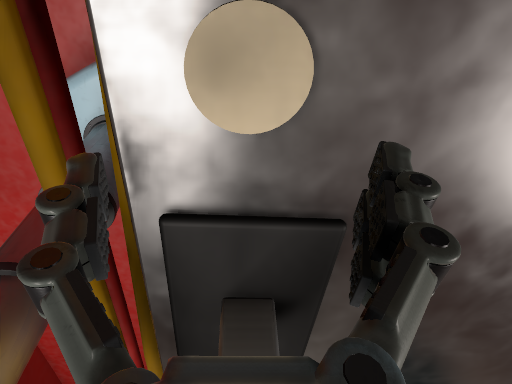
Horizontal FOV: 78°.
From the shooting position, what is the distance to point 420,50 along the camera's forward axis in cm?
22.0

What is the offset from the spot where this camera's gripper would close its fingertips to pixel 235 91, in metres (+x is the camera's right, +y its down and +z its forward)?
(-0.007, -0.065, 0.080)

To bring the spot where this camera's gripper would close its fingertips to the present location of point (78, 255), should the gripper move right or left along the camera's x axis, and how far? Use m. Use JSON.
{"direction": "left", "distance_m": 0.046}

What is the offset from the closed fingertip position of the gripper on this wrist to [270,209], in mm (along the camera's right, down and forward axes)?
(22, 24, 155)

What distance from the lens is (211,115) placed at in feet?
0.77

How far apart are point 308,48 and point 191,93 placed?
0.09 metres

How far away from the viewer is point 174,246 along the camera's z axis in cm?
30.4

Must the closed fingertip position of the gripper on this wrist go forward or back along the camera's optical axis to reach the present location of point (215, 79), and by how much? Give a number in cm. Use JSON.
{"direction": "forward", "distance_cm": 7.4}

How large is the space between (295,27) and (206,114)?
0.279ft

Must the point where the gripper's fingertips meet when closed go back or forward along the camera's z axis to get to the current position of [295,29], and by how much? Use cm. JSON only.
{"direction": "forward", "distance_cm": 5.8}

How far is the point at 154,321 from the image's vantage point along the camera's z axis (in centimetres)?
40.5

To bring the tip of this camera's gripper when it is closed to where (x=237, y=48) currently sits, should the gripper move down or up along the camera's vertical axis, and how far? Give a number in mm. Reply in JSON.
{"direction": "up", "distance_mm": 88}

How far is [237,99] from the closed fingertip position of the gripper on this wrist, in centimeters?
10.3

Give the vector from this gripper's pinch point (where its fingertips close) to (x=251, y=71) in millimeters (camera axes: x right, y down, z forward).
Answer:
(5, -76, 72)

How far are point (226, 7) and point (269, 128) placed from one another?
86 millimetres

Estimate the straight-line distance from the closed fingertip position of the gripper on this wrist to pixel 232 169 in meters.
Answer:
0.13

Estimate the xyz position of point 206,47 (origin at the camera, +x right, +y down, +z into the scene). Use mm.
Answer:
(-33, -95, 207)

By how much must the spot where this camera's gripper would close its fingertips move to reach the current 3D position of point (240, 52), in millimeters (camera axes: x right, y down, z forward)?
(-3, -86, 65)

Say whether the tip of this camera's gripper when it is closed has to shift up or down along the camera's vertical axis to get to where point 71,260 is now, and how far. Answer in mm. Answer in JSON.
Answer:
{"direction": "down", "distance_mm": 27}

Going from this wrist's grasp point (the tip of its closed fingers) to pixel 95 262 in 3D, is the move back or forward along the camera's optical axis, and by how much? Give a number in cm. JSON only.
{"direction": "back", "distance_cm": 4.6}
